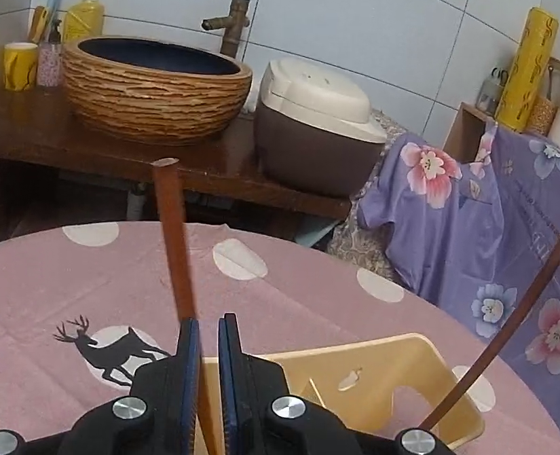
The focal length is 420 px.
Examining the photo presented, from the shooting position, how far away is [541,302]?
0.766 m

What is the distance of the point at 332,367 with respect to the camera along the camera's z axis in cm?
20.2

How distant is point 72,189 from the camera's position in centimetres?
95.1

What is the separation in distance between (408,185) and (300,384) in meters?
0.627

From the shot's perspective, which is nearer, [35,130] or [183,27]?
[35,130]

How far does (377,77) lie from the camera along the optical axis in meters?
1.117

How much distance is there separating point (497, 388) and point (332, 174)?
1.419ft

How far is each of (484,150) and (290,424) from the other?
1.122 metres

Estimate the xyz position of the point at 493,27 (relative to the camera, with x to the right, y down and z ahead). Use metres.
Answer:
(0.698, -0.607, 1.074)

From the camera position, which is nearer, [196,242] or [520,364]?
[196,242]

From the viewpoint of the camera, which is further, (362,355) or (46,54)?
(46,54)

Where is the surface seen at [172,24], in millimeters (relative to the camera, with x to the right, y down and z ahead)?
(-256, -519, 943)

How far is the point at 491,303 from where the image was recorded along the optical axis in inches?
35.30

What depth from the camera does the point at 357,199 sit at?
78.2cm

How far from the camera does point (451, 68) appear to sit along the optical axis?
1133mm

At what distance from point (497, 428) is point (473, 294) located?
1.824ft

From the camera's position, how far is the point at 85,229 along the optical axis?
0.450 meters

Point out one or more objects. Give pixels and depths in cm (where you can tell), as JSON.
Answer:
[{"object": "purple-draped cabinet", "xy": [502, 241], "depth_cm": 92.0}, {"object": "basin counter", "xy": [117, 149], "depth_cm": 65.9}, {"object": "brown chopstick", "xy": [174, 235]}, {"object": "rice cooker", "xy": [317, 126], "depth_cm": 64.2}, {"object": "cream plastic utensil holder", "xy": [344, 377], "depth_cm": 21.1}]
